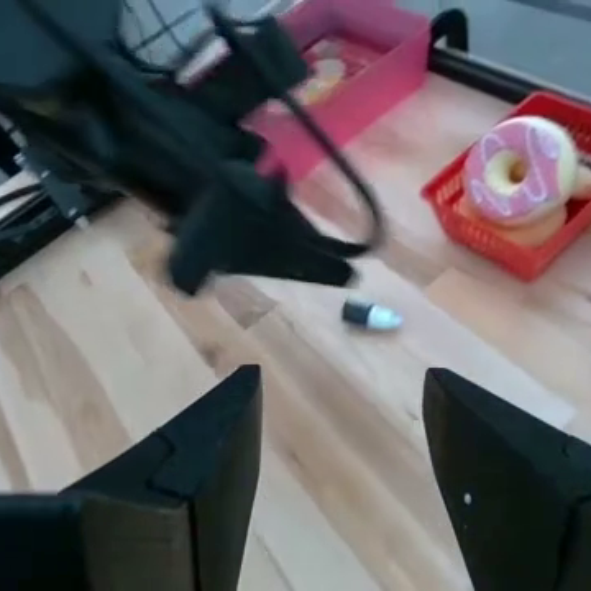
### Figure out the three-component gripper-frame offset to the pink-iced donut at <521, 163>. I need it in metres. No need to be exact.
Right: 0.16 m, up: 0.01 m and forward: 0.32 m

